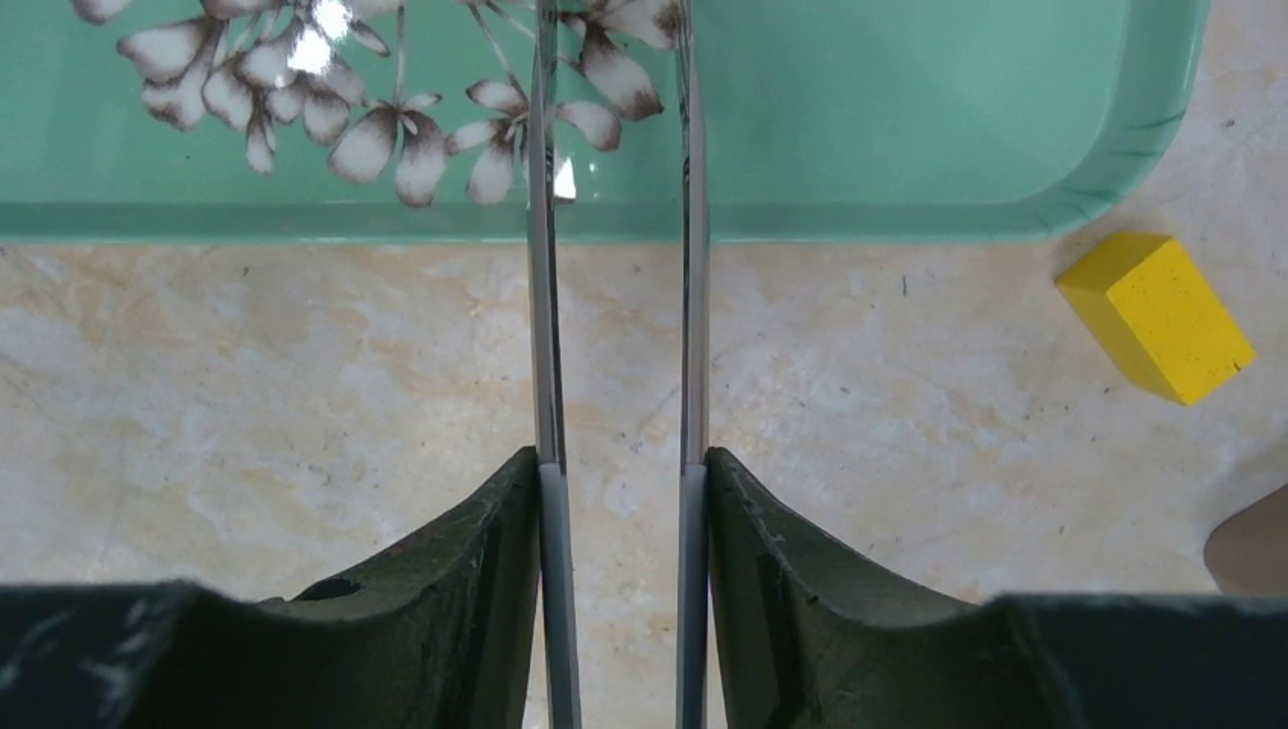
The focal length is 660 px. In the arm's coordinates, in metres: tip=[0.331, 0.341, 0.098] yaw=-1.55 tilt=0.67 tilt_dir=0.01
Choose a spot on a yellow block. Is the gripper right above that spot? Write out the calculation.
Yellow block: at (1138, 292)
Going straight down, the gripper lands at: (628, 384)
Gap right in the picture ≈ 0.151 m
Gap up in the picture ≈ 0.035 m
Picture right, in the arm's axes = (cos(yaw), sin(yaw)) = (cos(-1.55), sin(-1.55)) = (0.021, -1.000)
Picture up, in the arm's axes = (-sin(yaw), cos(yaw)) = (1.000, 0.021)
Move = gap right · picture right + gap up · picture up = 0.151 · (0.021, -1.000) + 0.035 · (1.000, 0.021) = (0.038, -0.150) m
Goal = tip + move = (0.331, 0.341) + (0.038, -0.150) = (0.369, 0.191) m
Length of the move = √(0.038² + (-0.150)²) = 0.155 m
Lined up (within 0.02 m)? 0.155 ≥ 0.02, so no
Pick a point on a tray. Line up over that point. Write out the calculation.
Tray: at (216, 120)
Going straight down, the gripper lands at: (628, 384)
Gap right in the picture ≈ -0.126 m
Gap up in the picture ≈ 0.084 m
Picture right, in the arm's axes = (cos(yaw), sin(yaw)) = (cos(-1.55), sin(-1.55)) = (0.021, -1.000)
Picture up, in the arm's axes = (-sin(yaw), cos(yaw)) = (1.000, 0.021)
Move = gap right · picture right + gap up · picture up = -0.126 · (0.021, -1.000) + 0.084 · (1.000, 0.021) = (0.081, 0.128) m
Goal = tip + move = (0.331, 0.341) + (0.081, 0.128) = (0.412, 0.469) m
Length of the move = √(0.081² + 0.128²) = 0.151 m
Lined up before the move (within 0.02 m)? 0.151 ≥ 0.02, so no
